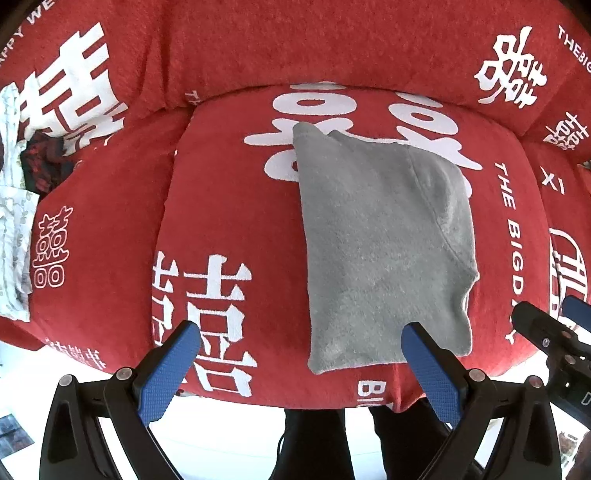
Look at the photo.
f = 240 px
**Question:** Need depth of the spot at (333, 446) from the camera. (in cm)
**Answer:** approximately 30.5cm

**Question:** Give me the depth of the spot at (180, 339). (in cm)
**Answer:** approximately 8.8cm

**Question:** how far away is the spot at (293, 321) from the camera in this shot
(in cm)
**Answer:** approximately 28.7cm

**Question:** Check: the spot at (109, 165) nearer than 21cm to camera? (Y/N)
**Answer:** N

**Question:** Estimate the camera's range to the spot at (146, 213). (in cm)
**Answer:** approximately 35.5cm

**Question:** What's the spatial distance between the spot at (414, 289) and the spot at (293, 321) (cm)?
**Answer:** approximately 14.9cm

